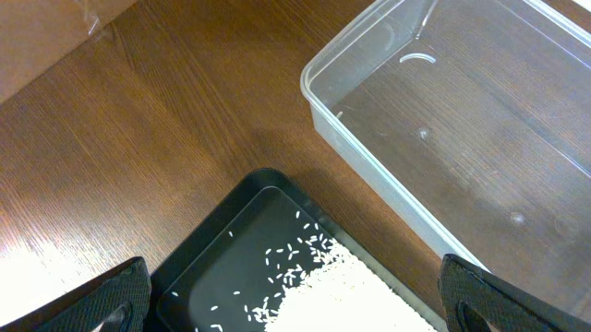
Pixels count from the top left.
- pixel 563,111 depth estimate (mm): 272
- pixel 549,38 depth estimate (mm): 236
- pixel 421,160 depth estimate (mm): 304
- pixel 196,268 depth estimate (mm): 289
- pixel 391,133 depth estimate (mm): 313
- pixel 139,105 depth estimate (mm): 338
